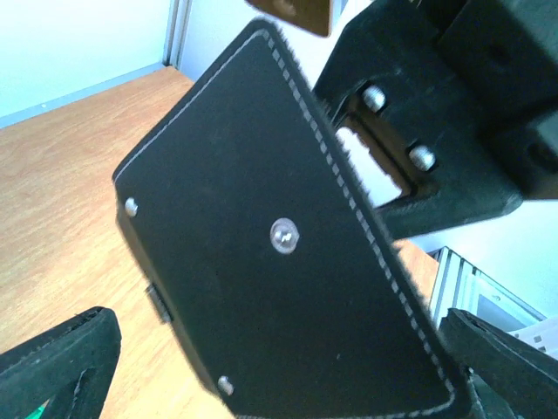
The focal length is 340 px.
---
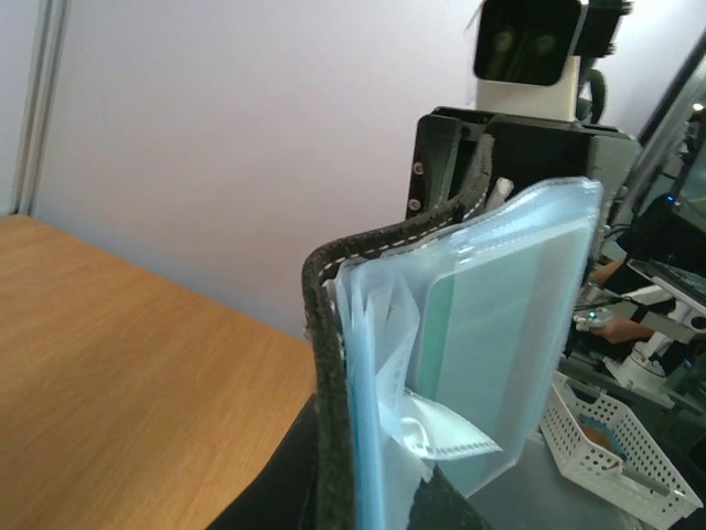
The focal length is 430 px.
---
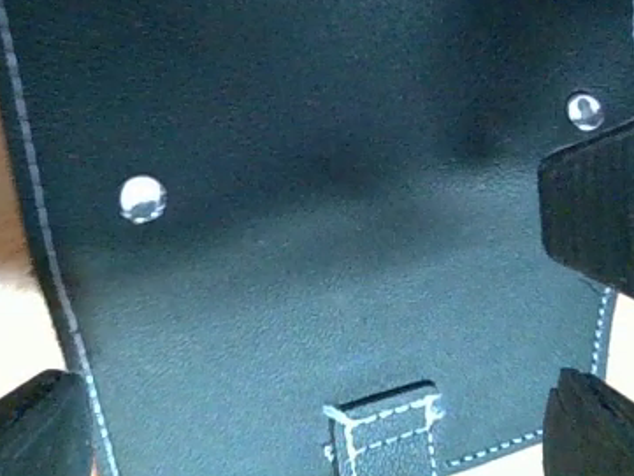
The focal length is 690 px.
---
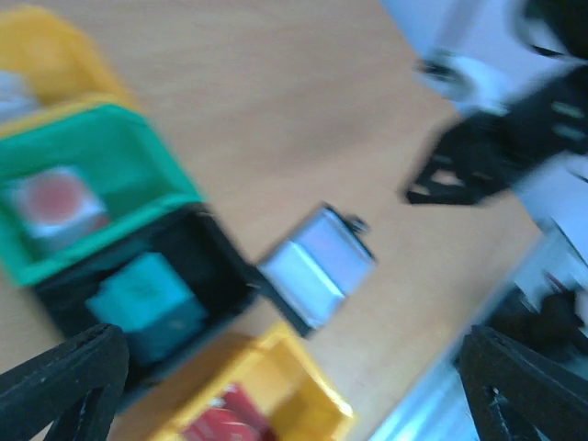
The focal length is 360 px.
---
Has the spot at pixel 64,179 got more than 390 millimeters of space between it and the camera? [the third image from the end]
Yes.

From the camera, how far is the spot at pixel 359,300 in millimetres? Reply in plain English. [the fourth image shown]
It's roughly 471 millimeters from the lens.

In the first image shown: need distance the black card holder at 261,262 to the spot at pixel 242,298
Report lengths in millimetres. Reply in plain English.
About 16 millimeters.

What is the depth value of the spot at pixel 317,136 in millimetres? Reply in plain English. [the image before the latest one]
The spot at pixel 317,136 sits about 109 millimeters away.

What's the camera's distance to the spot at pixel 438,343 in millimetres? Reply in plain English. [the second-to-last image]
The depth is 132 millimeters.

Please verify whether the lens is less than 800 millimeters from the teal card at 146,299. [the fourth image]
Yes.

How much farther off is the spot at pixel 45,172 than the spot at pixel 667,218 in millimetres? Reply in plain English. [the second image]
About 184 millimeters further away.

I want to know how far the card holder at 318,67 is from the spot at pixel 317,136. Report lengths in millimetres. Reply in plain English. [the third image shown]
My estimate is 11 millimeters.

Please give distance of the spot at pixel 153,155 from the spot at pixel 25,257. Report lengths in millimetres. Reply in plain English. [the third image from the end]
Looks like 273 millimeters.

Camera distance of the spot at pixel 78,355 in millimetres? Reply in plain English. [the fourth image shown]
Its depth is about 75 millimeters.

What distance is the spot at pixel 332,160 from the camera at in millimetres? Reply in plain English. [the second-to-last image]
111 millimeters.

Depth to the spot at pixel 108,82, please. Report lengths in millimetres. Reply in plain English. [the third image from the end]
Estimated at 772 millimeters.

